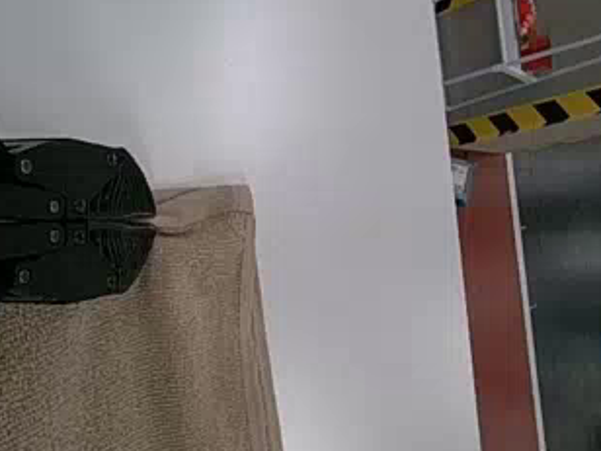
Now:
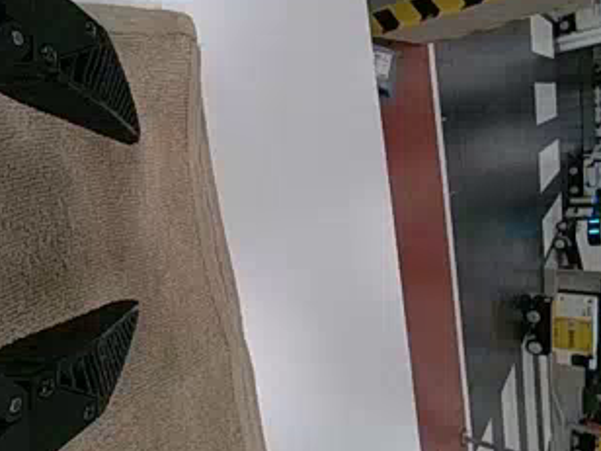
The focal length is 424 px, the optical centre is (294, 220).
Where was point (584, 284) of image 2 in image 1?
out of view
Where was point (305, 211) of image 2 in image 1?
[381, 399]
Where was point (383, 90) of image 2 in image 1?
[459, 200]
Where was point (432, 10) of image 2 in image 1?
[511, 127]
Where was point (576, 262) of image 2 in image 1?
out of view
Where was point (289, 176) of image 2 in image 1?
[367, 363]
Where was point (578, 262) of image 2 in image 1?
out of view
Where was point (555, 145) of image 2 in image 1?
out of view
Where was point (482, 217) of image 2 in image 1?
[570, 335]
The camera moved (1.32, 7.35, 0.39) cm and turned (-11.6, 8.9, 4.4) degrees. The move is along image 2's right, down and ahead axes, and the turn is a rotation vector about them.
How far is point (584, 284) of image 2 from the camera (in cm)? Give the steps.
Same point in image 1: out of view, so can't triangulate
Depth by eye: about 568.1 cm
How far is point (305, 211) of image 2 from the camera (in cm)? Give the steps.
Same point in image 1: (381, 399)
Lens distortion: small
Corrected for the turn = (381, 399) rotated by (11.6, -8.9, -4.4) degrees = (320, 298)
Shift in y = 298 - 211 = 87 px
Pixels from centre = 298 - 220 = 78 px
Depth = (focal length * move down - pixels from centre * move ahead) / shift = (424 * 7.35 - 78 * 0.39) / 87 = (3116.4 - 30.42) / 87 = 3085.98 / 87 = 35.5 cm
